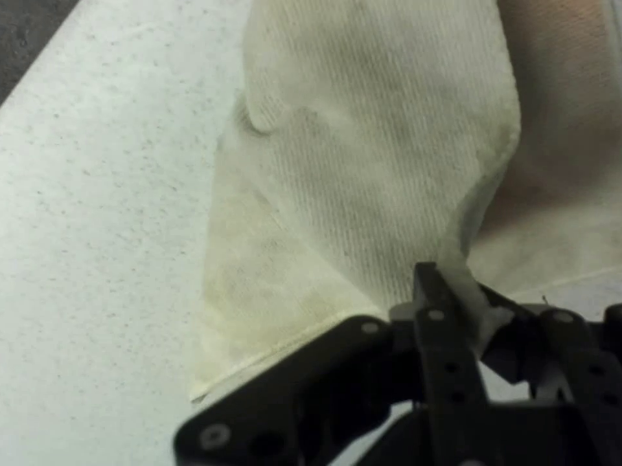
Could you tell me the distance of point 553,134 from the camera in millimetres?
208

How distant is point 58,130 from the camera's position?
9.39 inches

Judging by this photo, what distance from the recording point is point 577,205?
223 millimetres

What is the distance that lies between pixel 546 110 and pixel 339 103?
93mm

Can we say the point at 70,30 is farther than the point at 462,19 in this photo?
Yes

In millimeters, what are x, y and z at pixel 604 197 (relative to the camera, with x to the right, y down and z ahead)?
(142, -17, 219)

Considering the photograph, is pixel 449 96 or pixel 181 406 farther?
pixel 181 406

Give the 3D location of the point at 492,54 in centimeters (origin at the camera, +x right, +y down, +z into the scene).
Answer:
(7.1, -7.0, 18.0)

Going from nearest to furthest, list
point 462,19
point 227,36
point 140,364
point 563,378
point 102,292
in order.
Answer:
point 563,378, point 462,19, point 227,36, point 102,292, point 140,364

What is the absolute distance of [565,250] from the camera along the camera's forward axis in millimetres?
236

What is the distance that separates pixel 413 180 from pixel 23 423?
34.9cm

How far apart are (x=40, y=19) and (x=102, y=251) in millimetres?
1132

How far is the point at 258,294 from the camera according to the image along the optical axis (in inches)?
10.36

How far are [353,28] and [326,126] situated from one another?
3.9 centimetres

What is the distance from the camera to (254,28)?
0.20m

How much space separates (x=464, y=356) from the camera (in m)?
0.10

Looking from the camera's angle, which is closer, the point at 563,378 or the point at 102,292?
the point at 563,378

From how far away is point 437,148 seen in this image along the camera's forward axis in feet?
0.62

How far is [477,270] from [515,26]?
0.12 meters

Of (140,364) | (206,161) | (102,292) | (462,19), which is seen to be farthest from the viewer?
(140,364)

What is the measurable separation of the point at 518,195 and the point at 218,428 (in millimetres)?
186

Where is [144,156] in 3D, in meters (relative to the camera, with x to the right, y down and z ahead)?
(-0.080, -0.037, 0.239)

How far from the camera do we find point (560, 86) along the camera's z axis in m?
0.20
